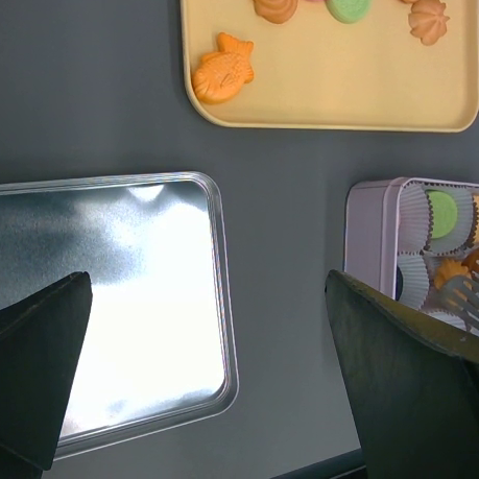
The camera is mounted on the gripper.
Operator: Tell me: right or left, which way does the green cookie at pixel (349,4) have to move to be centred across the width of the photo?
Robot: left
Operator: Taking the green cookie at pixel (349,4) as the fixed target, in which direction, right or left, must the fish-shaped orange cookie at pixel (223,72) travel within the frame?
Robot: right
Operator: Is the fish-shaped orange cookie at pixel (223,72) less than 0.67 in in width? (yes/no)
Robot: no
